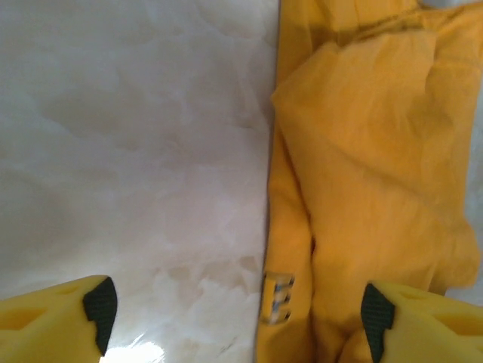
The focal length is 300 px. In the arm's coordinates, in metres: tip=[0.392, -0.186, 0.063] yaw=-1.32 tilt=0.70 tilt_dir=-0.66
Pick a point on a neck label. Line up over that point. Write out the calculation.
Neck label: at (277, 299)
Spot straight below the gripper: (181, 256)
Gap right in the picture ~ 0.045 m
Gap up in the picture ~ -0.026 m
Picture right, in the arm's axes = (cos(yaw), sin(yaw)) = (cos(-1.32), sin(-1.32)) = (0.248, -0.969)
Picture up, in the arm's axes = (-sin(yaw), cos(yaw)) = (0.969, 0.248)
Move = gap right * picture right + gap up * picture up = 0.045 * (0.248, -0.969) + (-0.026) * (0.969, 0.248) = (-0.014, -0.050) m
Goal = tip + move = (0.392, -0.186) + (-0.014, -0.050) = (0.378, -0.236) m
Length of the move = sqrt((-0.014)**2 + (-0.050)**2) = 0.052 m
Lined up already (within 0.02 m)? 0.052 >= 0.02, so no
